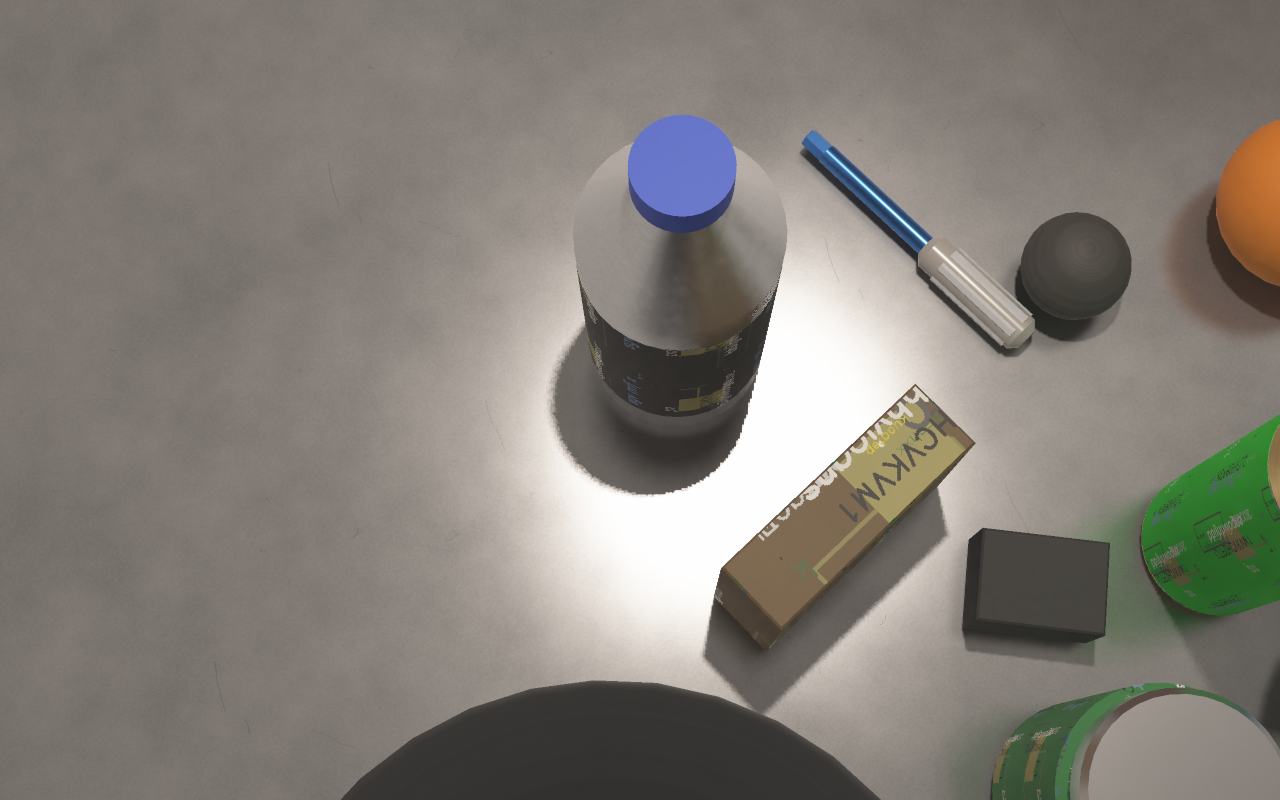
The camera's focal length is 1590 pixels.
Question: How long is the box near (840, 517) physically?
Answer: Around 102 mm

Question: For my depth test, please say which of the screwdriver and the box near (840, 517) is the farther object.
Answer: The screwdriver

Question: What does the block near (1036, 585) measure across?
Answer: Around 48 mm

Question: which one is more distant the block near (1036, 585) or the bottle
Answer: The block

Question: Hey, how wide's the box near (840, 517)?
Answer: Around 28 mm

